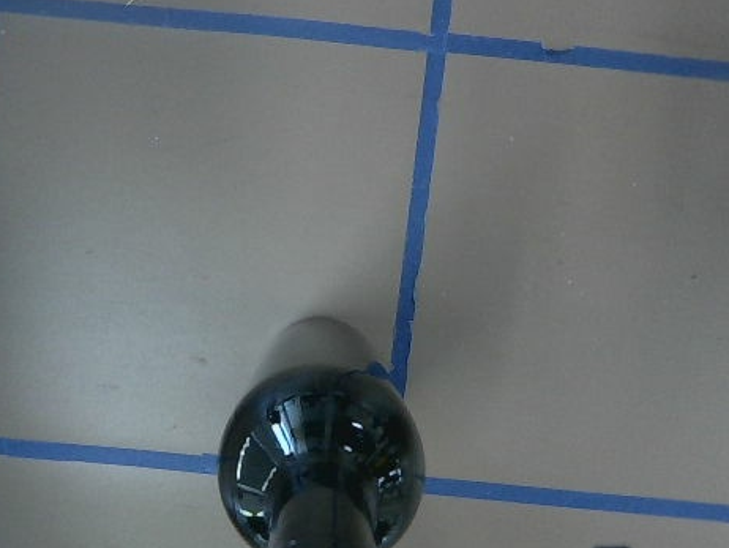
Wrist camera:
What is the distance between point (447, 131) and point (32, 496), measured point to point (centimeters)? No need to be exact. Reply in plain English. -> That's roughly 30 cm.
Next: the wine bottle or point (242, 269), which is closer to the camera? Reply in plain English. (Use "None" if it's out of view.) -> The wine bottle is nearer.
